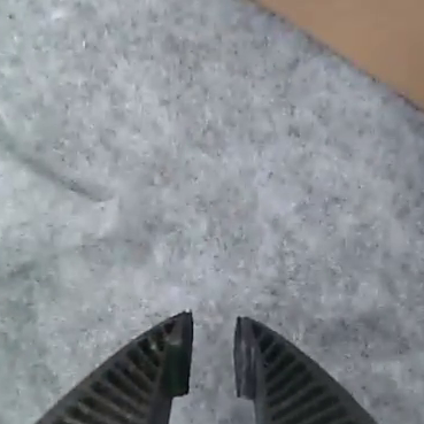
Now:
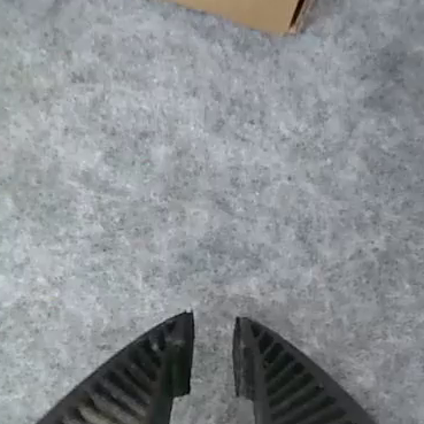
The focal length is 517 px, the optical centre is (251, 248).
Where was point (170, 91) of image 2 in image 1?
[370, 168]
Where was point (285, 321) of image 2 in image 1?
[413, 410]
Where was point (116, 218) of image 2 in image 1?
[291, 267]
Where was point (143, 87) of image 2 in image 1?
[347, 158]
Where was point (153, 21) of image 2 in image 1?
[373, 103]
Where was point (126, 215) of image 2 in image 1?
[301, 267]
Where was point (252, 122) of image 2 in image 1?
out of view
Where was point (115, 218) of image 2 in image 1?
[290, 266]
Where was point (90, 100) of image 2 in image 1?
[299, 155]
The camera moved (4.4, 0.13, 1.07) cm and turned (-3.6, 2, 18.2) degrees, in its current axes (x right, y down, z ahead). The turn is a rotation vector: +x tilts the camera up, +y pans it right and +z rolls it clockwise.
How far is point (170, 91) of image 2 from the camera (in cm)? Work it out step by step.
Same point in image 1: (370, 168)
Lens distortion: small
Without the rotation = (370, 168) rotated by (3.6, -2, -18.2) degrees = (317, 105)
Parallax in x = 317 − 170 = 147 px
Pixels from centre = 317 − 251 = 66 px
Depth = (focal length × move right − pixels from centre × move ahead) / parallax = (517 × 4.4 − 66 × 1.07) / 147 = (2274.8 − 70.62) / 147 = 2204.18 / 147 = 15.0 cm
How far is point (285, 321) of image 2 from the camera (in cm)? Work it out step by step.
Same point in image 1: (413, 410)
Lens distortion: small
Without the rotation = (413, 410) rotated by (3.6, -2, -18.2) degrees = (428, 320)
Parallax in x = 428 − 285 = 143 px
Pixels from centre = 428 − 251 = 177 px
Depth = (focal length × move right − pixels from centre × move ahead) / parallax = (517 × 4.4 − 177 × 1.07) / 143 = (2274.8 − 189.39) / 143 = 2085.41 / 143 = 14.6 cm
